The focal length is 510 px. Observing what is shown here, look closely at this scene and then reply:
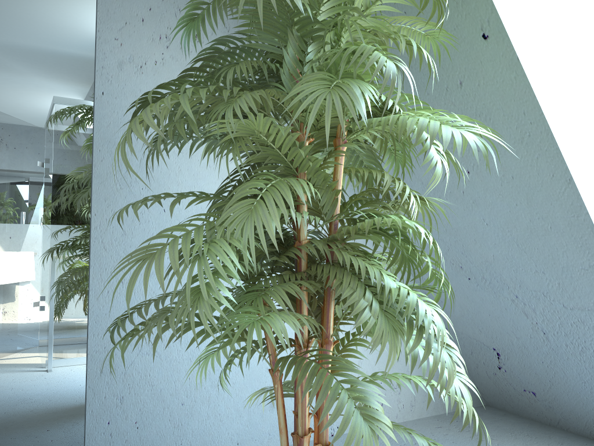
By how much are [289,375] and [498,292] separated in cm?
105

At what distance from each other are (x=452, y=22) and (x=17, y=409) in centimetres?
207

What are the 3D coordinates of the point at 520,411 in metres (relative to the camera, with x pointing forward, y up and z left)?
(2.84, -1.04, -1.24)

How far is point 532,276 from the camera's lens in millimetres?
2156

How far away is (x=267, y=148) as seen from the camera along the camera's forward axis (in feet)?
3.80

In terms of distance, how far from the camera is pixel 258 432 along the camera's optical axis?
2.34 m

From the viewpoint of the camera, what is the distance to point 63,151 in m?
2.01

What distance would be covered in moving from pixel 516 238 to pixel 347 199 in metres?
0.86

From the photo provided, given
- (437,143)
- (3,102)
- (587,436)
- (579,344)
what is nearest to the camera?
(437,143)

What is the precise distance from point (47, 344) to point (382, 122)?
1.59 meters

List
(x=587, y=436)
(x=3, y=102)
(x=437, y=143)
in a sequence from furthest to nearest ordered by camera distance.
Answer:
(x=587, y=436) → (x=3, y=102) → (x=437, y=143)

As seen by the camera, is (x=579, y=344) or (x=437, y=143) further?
(x=579, y=344)

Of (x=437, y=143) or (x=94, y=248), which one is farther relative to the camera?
(x=94, y=248)

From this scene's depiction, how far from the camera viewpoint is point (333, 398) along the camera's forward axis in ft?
3.38

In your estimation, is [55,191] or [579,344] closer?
[55,191]

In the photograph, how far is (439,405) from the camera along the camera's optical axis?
289cm

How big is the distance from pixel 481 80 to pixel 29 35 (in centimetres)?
169

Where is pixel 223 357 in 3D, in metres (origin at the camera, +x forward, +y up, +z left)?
(2.28, -0.59, 0.32)

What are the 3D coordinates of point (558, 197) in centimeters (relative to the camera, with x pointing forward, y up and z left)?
(183, 9, -93)

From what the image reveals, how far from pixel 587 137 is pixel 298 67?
1158 mm

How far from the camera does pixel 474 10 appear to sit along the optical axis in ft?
5.38

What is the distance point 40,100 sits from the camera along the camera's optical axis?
198cm

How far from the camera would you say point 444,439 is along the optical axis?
98.7 inches
